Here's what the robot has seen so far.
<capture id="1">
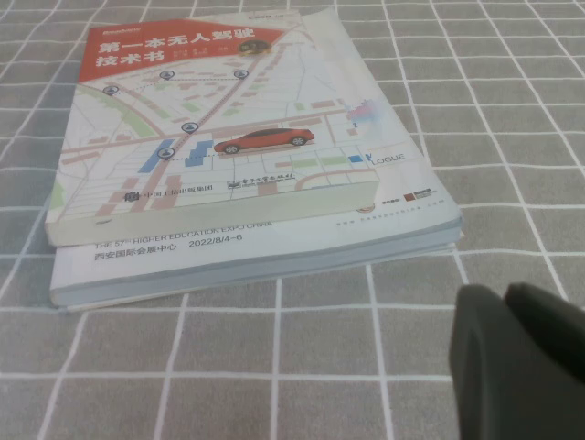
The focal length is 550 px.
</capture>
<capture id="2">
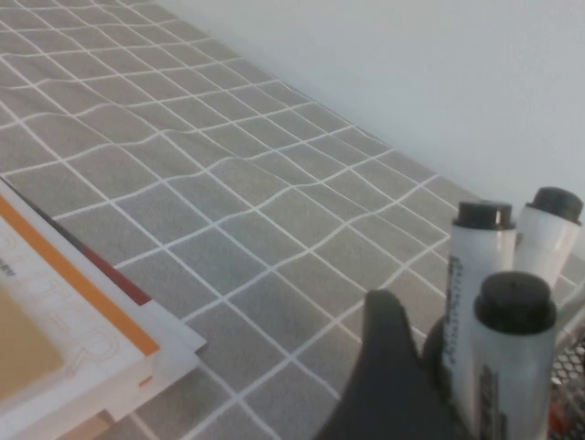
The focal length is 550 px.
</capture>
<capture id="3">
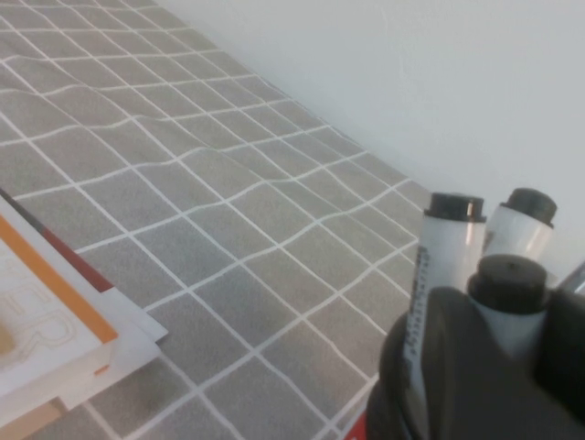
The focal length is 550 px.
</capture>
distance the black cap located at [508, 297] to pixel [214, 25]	21.9 inches.
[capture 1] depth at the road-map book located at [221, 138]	13.0 inches.
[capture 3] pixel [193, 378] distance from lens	9.6 inches.
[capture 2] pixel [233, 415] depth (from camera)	9.4 inches.
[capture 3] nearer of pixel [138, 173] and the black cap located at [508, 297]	The black cap located at [508, 297].
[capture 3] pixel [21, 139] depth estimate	13.2 inches.
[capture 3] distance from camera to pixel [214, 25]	23.5 inches.
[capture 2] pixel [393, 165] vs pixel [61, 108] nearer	Pixel [61, 108].
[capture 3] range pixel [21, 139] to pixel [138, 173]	2.8 inches.
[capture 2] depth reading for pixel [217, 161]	15.9 inches.
